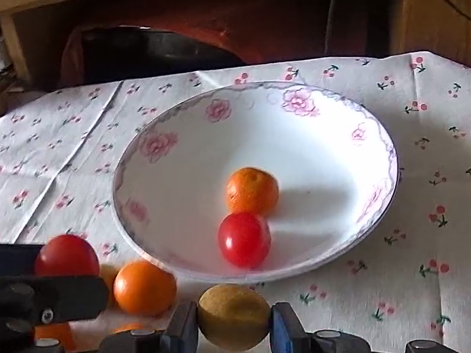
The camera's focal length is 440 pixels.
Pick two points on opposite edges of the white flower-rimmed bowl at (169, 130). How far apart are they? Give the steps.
Actual size ≈ 17.2 cm
Edges: (113, 199), (399, 166)
Size in the image = √((399 - 113)² + (199 - 166)²) = 288 px
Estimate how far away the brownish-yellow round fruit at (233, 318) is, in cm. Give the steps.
Actual size ≈ 2.1 cm
Edges: (233, 284), (233, 352)
Size in the image = 352 - 284 = 68 px
Distance = focal length · actual size / size in the image = 440 · 2.1 / 68 = 13.6 cm
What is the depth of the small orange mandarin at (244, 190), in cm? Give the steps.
Actual size ≈ 3.2 cm
Edges: (225, 189), (279, 194)
Size in the image = √((279 - 225)² + (194 - 189)²) = 54 px
Distance = focal length · actual size / size in the image = 440 · 3.2 / 54 = 26.1 cm
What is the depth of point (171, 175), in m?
0.303
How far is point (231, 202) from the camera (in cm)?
26.1
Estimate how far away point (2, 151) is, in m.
0.378
